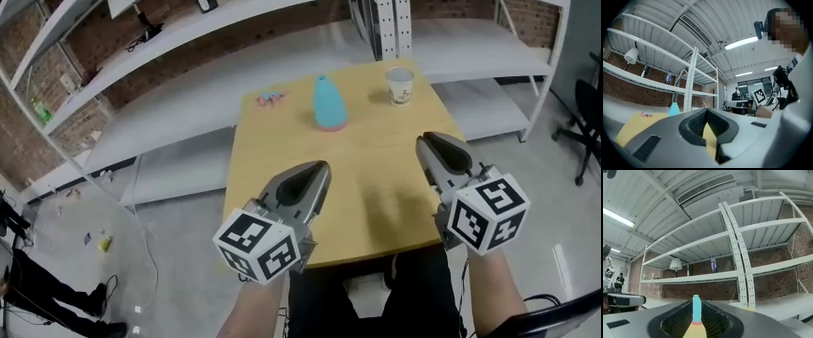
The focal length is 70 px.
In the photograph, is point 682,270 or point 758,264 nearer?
point 758,264

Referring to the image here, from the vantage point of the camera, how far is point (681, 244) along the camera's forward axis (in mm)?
1587

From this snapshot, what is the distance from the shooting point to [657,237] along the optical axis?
102.26 inches

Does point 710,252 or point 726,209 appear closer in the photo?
point 726,209

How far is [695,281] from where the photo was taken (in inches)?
52.24

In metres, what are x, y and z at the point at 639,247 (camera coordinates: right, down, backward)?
(-3.507, -0.491, -2.808)

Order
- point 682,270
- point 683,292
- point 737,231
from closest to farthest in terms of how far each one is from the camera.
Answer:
point 737,231, point 683,292, point 682,270

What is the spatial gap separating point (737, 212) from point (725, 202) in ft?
0.70

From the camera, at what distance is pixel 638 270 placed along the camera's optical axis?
2.68 metres

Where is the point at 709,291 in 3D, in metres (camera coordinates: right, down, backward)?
(0.041, 0.680, -1.214)

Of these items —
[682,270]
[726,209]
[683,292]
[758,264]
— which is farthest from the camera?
[682,270]

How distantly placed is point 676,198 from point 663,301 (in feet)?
7.15

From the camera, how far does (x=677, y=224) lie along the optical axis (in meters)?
2.25

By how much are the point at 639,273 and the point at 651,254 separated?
126.3 centimetres

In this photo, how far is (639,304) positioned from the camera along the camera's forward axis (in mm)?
105

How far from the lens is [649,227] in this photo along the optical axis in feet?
6.74

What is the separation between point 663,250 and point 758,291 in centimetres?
219.6

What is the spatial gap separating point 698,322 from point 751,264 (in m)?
1.19

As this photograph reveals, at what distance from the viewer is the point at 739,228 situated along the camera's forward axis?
73.3 centimetres

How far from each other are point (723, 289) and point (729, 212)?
114.0 centimetres

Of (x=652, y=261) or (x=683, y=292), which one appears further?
(x=683, y=292)

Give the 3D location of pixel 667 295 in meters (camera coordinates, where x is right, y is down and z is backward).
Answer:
(-1.046, 1.072, -1.507)

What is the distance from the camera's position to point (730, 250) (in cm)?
118.4
